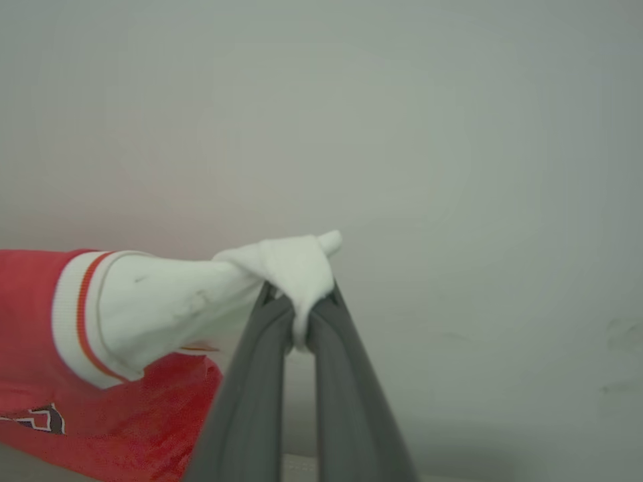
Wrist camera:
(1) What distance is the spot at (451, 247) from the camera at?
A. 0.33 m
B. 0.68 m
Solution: A.
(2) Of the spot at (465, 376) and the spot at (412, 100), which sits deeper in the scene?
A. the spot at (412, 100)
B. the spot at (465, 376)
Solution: B.
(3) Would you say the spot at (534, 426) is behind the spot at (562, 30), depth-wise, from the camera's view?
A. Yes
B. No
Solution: A.
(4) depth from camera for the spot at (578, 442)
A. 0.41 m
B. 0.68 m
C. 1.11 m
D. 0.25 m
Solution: A.
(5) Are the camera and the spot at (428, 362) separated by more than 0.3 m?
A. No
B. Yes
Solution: B.
